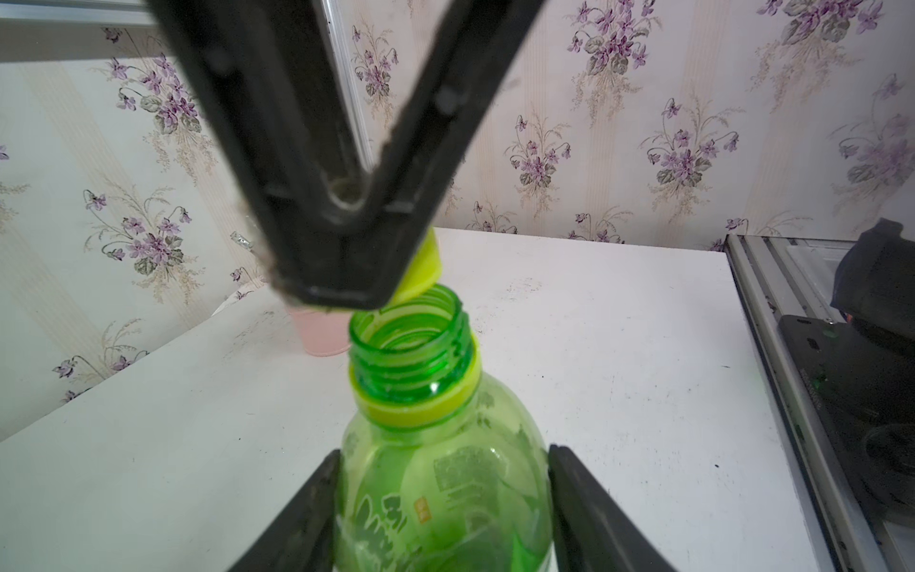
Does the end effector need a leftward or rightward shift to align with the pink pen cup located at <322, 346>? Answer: Left
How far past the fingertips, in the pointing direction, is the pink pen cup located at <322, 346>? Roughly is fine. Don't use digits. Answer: Two hundred fifty-five millimetres
